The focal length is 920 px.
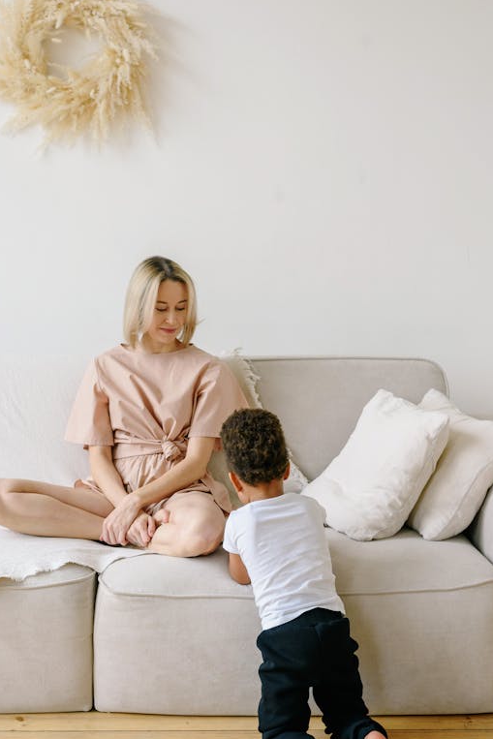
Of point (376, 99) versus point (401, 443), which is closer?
point (401, 443)

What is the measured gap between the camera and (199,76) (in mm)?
2772

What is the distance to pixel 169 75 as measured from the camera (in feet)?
9.08

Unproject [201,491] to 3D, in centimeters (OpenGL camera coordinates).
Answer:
(-11, -30, -228)

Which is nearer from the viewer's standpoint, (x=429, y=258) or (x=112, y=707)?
(x=112, y=707)

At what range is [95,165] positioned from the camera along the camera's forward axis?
278cm

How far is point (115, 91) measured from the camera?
2712 millimetres

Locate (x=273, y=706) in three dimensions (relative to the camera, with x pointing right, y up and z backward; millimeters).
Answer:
(52, -644, -1767)

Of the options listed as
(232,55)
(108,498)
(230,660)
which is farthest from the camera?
(232,55)

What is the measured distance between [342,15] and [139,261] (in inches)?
37.6

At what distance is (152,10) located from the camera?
2.73 metres

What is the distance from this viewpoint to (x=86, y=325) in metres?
2.84

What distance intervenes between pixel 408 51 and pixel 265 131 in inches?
19.3

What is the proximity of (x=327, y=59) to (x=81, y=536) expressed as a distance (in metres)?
1.59

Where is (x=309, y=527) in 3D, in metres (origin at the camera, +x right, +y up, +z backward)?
(0.13, -0.32, -1.85)

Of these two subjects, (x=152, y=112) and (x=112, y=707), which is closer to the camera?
(x=112, y=707)

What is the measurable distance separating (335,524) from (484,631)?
40 centimetres

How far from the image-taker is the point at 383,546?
206 centimetres

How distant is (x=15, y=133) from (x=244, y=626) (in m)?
1.65

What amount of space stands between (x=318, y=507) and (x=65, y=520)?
63cm

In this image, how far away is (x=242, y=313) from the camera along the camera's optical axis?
2852mm

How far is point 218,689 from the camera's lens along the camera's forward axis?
1.96 m

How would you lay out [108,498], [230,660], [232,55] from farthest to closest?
1. [232,55]
2. [108,498]
3. [230,660]
